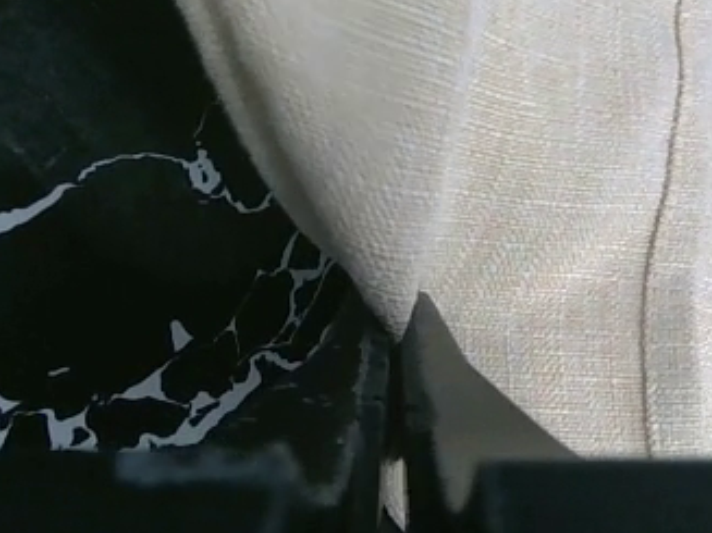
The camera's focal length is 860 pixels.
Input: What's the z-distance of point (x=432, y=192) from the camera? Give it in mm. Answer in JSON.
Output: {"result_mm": 135}
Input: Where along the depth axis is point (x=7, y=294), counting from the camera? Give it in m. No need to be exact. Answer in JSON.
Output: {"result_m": 0.12}
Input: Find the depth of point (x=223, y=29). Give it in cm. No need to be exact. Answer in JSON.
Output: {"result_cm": 12}
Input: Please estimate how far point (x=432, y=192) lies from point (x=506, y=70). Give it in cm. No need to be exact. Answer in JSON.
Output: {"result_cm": 3}
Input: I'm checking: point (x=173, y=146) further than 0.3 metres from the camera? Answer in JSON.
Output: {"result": false}
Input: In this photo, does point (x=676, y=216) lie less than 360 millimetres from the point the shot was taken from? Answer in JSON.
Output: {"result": true}
